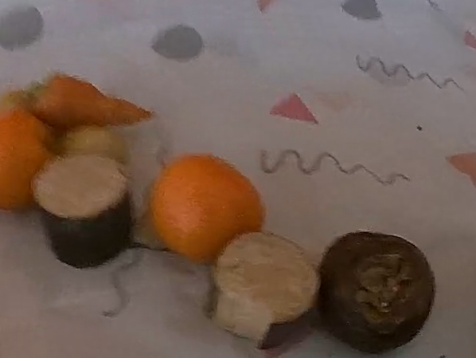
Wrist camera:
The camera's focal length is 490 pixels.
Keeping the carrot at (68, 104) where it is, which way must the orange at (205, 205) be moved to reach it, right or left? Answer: Left
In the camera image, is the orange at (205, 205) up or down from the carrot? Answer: Down
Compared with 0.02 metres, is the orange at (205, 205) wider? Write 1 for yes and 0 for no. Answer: 1
